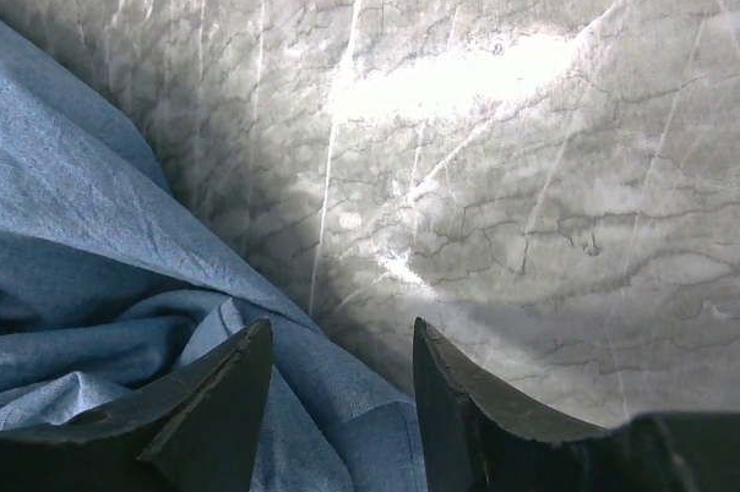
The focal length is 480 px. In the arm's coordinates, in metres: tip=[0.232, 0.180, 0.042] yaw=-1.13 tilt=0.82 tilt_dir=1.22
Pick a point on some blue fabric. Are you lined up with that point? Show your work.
Blue fabric: pixel (96, 288)
Going straight down, the gripper lands at: (396, 301)
Gap right in the picture ≈ -0.105 m
Gap up in the picture ≈ -0.001 m
Picture right, in the arm's axes = (cos(yaw), sin(yaw)) = (cos(-1.13), sin(-1.13)) = (0.427, -0.904)
Picture up, in the arm's axes = (-sin(yaw), cos(yaw)) = (0.904, 0.427)
Move = gap right × picture right + gap up × picture up = -0.105 × (0.427, -0.904) + (-0.001) × (0.904, 0.427) = (-0.046, 0.094) m
Goal = tip + move = (0.232, 0.180) + (-0.046, 0.094) = (0.186, 0.274) m
Length of the move = √((-0.046)² + 0.094²) = 0.105 m
Lined up (within 0.02 m)? 0.105 ≥ 0.02, so no
